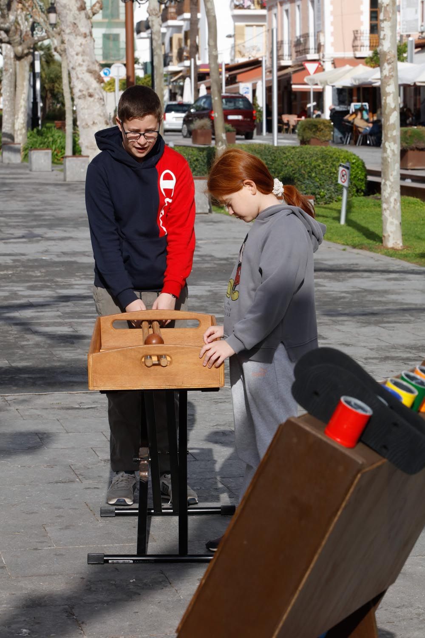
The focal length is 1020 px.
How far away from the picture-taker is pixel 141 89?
4242 millimetres

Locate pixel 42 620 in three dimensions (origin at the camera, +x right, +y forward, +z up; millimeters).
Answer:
(-564, 3402, -1001)

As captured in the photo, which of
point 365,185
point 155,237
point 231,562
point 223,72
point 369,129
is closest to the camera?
point 231,562

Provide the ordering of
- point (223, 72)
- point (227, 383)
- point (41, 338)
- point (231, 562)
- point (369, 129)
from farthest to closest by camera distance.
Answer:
point (223, 72)
point (369, 129)
point (41, 338)
point (227, 383)
point (231, 562)

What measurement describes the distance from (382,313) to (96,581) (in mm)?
6280

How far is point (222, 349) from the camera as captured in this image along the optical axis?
11.3 feet

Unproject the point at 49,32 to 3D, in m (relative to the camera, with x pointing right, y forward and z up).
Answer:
(-5.34, 33.59, 9.38)

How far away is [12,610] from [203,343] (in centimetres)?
116

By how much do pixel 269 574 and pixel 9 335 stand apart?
23.2 ft

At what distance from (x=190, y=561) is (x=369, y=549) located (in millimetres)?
2110

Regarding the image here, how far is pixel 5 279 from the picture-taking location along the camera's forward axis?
11.6m

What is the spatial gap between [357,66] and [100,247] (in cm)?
4373

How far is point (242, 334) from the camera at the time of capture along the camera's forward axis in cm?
340

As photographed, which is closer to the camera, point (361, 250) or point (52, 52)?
point (361, 250)

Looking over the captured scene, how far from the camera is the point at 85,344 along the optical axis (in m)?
8.22

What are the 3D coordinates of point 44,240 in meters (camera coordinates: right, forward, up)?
(-2.47, 15.03, 1.16)

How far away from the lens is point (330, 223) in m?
17.4

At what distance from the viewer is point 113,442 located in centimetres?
473

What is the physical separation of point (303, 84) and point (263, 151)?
135 feet

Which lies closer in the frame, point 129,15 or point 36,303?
point 36,303

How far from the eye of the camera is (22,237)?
15227 millimetres

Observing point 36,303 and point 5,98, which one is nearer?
point 36,303

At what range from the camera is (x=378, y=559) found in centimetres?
199
